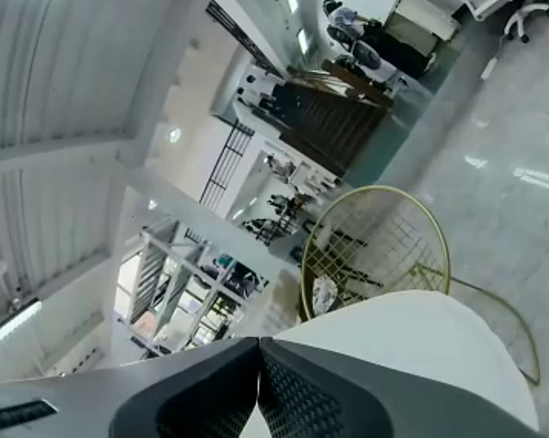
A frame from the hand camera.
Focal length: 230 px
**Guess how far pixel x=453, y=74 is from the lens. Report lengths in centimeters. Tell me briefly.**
The camera is separated from pixel x=453, y=74 by 147.6 cm.

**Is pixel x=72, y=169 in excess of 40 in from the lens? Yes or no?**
yes

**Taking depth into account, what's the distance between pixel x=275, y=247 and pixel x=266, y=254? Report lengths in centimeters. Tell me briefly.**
From pixel x=275, y=247 to pixel x=266, y=254 it is 32.9 cm.

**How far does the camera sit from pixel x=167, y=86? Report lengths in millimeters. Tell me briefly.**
Pixel x=167, y=86 has a depth from the camera of 2040 mm.

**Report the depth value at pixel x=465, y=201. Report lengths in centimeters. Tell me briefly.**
Seen from the camera, pixel x=465, y=201 lies at a depth of 111.7 cm.

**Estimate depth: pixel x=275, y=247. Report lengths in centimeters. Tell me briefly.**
Pixel x=275, y=247 has a depth from the camera of 203.0 cm.

